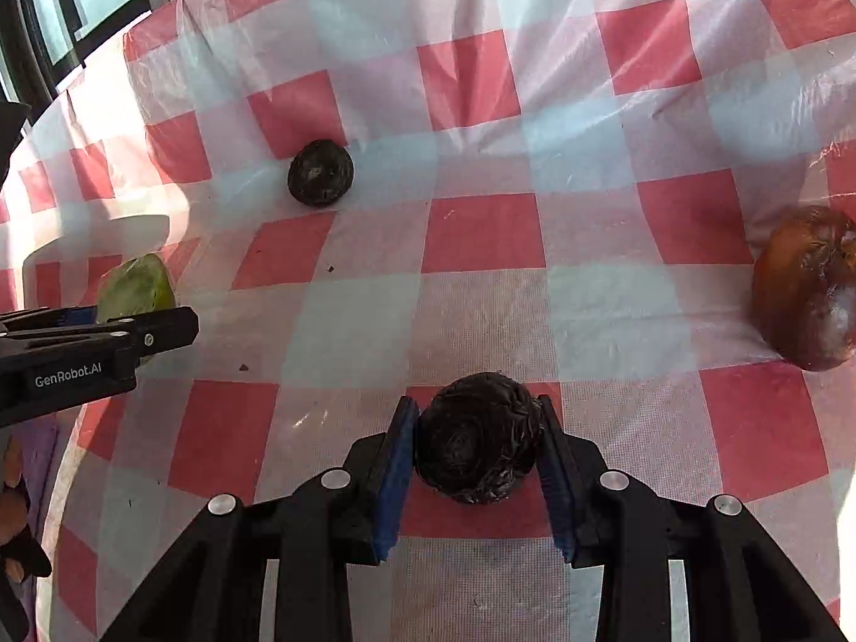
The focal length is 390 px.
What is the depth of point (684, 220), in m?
0.177
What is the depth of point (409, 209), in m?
0.206
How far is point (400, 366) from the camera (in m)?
0.149
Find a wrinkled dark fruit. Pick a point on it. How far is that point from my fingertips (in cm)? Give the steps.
Where the fingertips would meet: pixel (476, 420), depth ≈ 12.9 cm
Wrinkled dark fruit: pixel (477, 439), depth ≈ 10.0 cm
Forward = object depth - fingertip depth = 10.0 - 12.9 = -2.9 cm
Right of the fingertips ≈ 0.0 cm
Down from the fingertips ≈ -0.3 cm
Straight-line distance = √(forward² + right² + down²) = √((-2.9)² + 0.0² + (-0.3)²) = 2.9 cm
